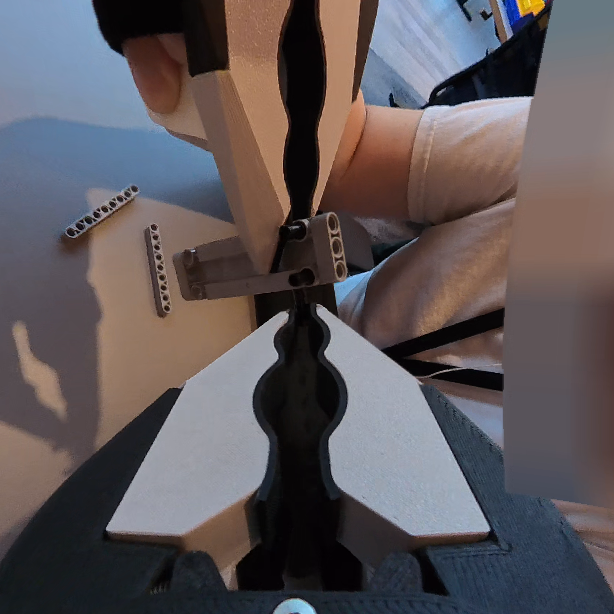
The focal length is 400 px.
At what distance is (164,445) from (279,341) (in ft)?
0.15

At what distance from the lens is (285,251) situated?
0.15 m

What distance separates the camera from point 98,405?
248 millimetres

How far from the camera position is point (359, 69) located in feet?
0.52

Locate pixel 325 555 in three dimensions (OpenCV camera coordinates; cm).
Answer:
(1.5, 20.7, 30.8)

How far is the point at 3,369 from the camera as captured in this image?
0.22 meters

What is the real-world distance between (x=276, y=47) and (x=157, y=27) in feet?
0.11

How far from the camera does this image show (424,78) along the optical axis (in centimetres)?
324.5

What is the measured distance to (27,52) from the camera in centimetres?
29.5

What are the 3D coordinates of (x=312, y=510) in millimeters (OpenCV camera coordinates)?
(4, 171, 313)

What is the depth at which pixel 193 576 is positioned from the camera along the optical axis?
0.05 metres

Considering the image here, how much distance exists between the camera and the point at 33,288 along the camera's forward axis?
245 millimetres

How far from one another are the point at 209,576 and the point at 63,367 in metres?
0.23

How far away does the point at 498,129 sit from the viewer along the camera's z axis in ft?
1.13

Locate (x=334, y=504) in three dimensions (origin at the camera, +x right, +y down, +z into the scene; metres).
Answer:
(0.005, 0.035, 0.067)
